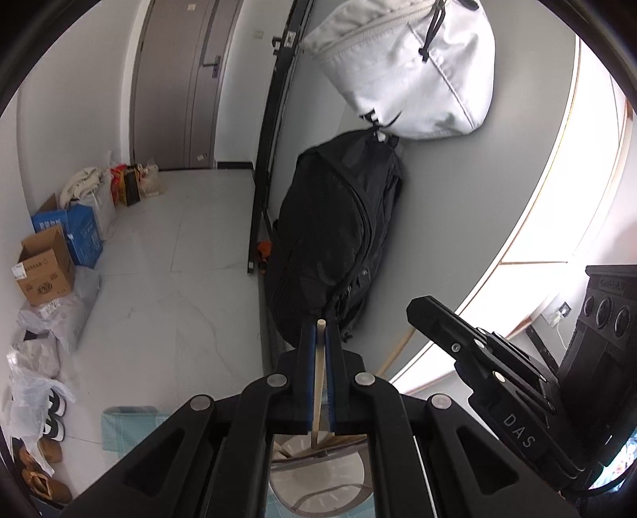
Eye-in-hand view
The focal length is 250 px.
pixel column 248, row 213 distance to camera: 1.507 meters
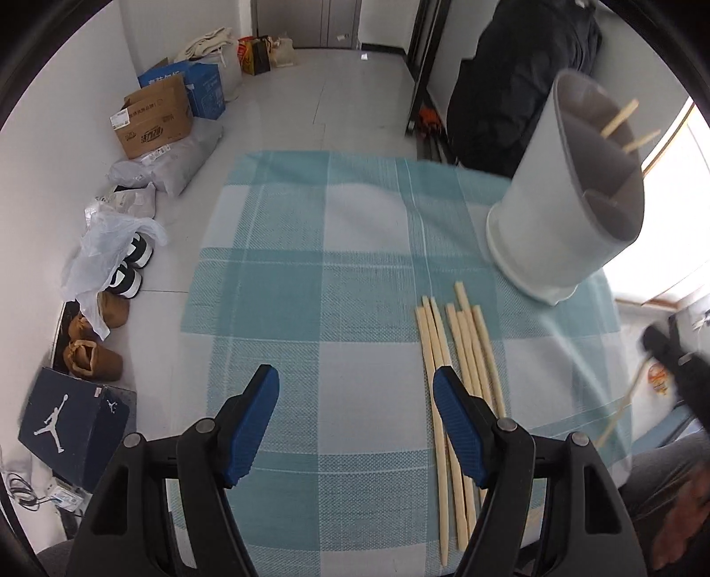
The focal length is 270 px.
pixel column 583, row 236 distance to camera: 0.126 meters
